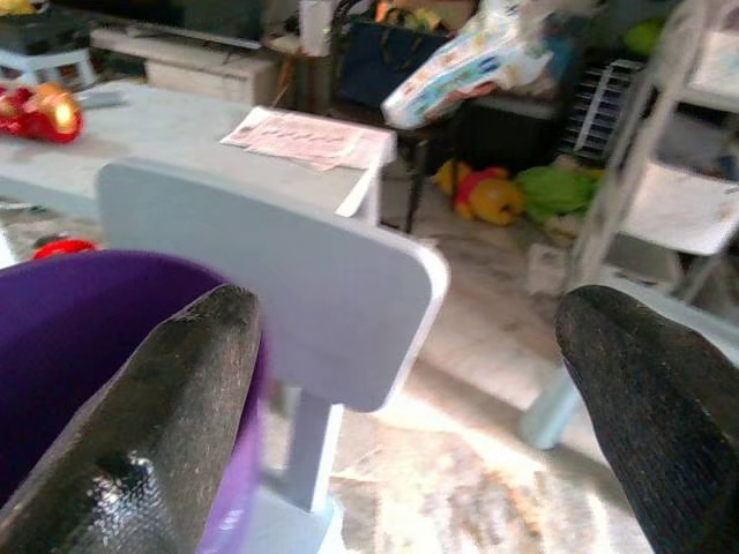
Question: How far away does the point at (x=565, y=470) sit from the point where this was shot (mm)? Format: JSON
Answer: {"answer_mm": 954}

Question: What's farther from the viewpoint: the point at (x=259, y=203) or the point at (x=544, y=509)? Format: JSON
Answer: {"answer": "point at (x=544, y=509)"}

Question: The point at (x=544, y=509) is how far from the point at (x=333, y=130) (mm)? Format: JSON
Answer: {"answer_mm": 880}

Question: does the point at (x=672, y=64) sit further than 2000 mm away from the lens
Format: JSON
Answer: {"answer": false}

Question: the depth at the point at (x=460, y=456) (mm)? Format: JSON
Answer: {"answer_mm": 961}

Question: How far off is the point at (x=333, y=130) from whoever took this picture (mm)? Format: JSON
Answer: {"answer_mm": 1034}

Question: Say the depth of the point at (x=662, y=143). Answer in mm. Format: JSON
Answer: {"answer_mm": 1102}

